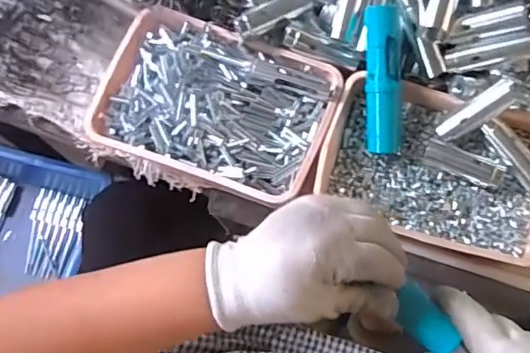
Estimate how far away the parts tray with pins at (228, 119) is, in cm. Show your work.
Edges: (105, 70), (322, 146)
Actual span ≈ 20.7 cm
Span in the image = √((322 − 105)² + (146 − 70)²) = 230 px
Focal length ≈ 520 px
Distance from the camera = focal length × actual span ÷ span in the image = 520 × 20.7 ÷ 230 = 46.8 cm
